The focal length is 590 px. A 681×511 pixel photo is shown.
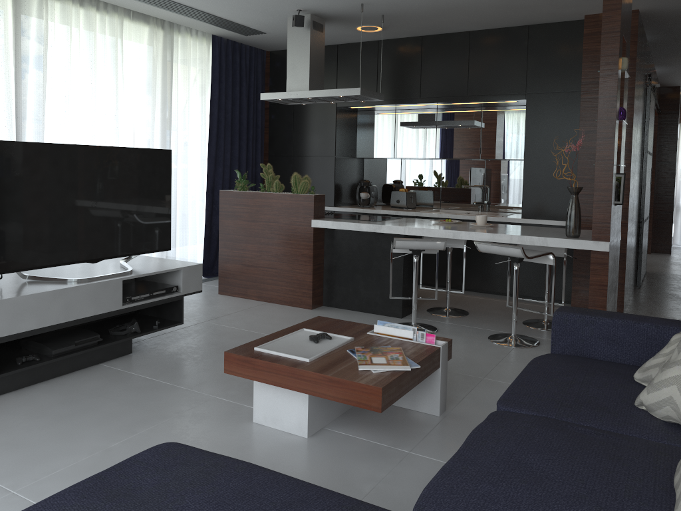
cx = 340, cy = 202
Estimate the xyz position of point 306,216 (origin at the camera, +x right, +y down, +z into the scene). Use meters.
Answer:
(-0.29, 0.11, 4.92)

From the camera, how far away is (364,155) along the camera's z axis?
6.87m

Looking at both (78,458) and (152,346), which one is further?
(152,346)

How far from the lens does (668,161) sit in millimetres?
8949

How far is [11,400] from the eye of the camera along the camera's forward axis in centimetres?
291

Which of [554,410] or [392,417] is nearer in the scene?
[554,410]

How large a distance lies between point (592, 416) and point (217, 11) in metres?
4.43

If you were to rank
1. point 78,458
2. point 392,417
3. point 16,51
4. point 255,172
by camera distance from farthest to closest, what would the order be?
point 255,172, point 16,51, point 392,417, point 78,458

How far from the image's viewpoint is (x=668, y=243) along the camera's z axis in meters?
8.99

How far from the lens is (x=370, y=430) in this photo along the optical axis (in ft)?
8.75

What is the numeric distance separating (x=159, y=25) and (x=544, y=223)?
4.07 m

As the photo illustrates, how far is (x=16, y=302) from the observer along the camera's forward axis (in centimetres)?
296

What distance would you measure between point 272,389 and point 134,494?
3.67ft

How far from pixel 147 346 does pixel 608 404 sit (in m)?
2.79

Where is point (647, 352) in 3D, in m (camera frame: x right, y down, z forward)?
(1.42, 0.70, 2.72)

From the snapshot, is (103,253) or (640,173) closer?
(103,253)

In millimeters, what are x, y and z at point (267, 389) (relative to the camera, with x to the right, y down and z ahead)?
(-332, 850, 2677)

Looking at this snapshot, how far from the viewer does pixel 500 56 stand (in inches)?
219

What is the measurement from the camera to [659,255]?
29.1 feet

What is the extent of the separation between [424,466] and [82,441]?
144 cm

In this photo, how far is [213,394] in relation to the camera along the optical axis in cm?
304

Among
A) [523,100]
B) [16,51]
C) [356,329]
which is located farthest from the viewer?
[523,100]

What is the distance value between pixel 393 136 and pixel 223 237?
2370 millimetres
